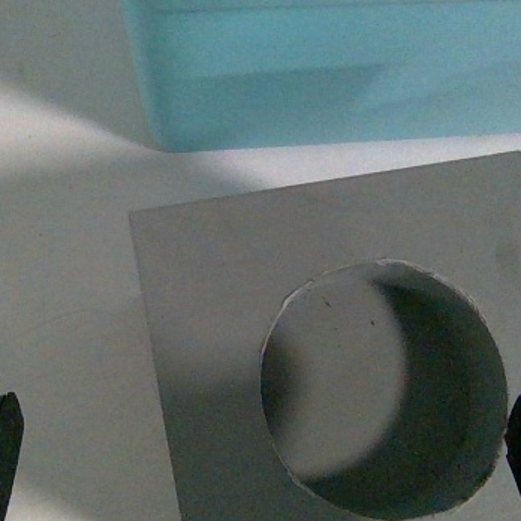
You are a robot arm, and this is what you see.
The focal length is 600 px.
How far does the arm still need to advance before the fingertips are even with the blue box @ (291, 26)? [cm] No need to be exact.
7cm
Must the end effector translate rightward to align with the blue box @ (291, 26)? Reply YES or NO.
YES
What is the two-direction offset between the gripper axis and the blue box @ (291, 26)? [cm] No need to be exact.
right by 1cm / up by 5cm
